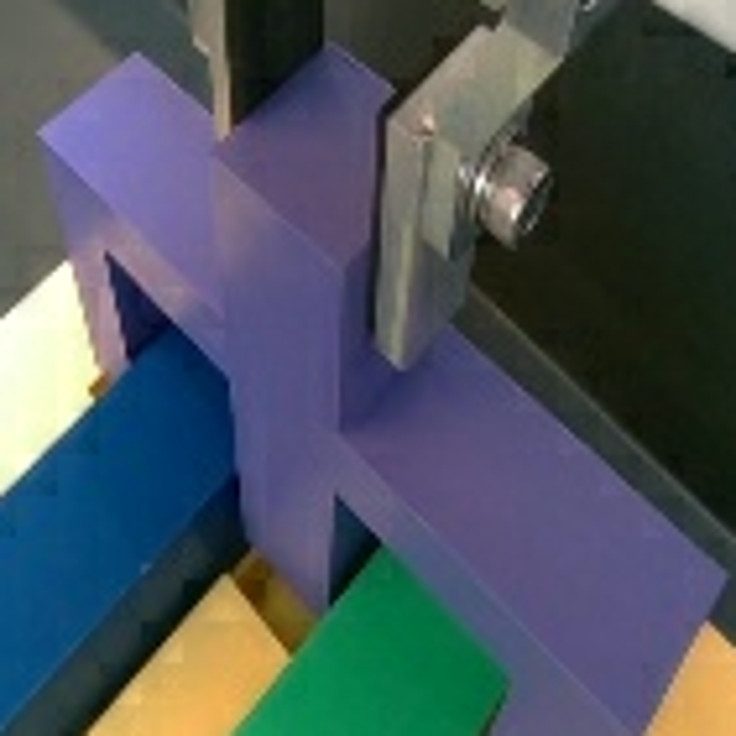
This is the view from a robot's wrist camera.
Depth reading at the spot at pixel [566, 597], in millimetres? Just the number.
144
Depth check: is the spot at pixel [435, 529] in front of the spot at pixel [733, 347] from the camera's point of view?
yes
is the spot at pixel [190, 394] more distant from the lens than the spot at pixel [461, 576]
yes
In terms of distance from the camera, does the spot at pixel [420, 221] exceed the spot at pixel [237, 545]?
no
